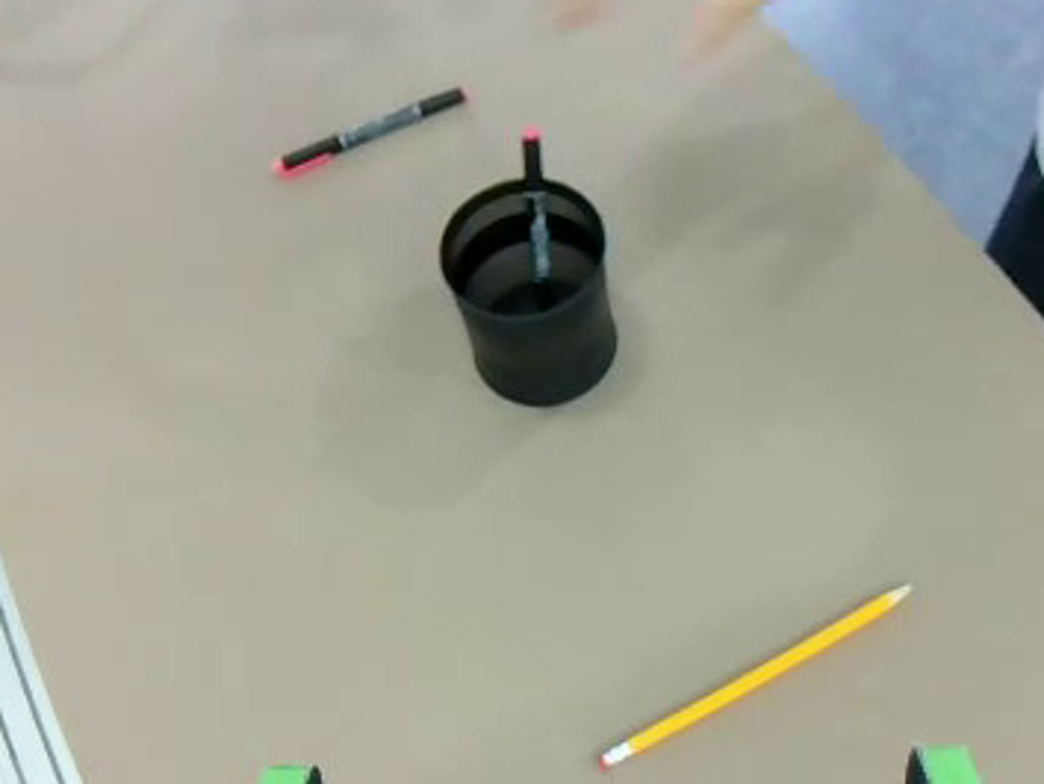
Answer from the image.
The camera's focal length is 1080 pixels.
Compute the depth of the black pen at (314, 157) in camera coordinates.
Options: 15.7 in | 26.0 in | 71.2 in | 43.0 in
26.0 in
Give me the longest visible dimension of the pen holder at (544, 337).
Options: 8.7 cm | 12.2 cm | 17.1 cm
12.2 cm
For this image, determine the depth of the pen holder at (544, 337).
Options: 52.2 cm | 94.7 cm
52.2 cm
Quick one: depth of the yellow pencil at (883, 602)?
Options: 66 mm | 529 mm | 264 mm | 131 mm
529 mm
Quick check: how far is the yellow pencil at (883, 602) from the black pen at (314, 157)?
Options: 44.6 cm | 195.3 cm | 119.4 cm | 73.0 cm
44.6 cm
